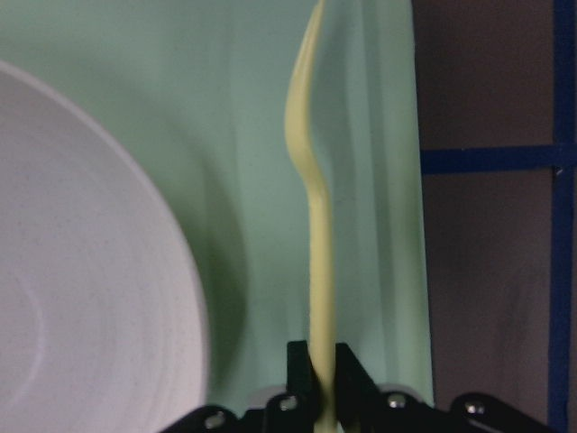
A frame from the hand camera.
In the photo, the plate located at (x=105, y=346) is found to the left of the gripper.
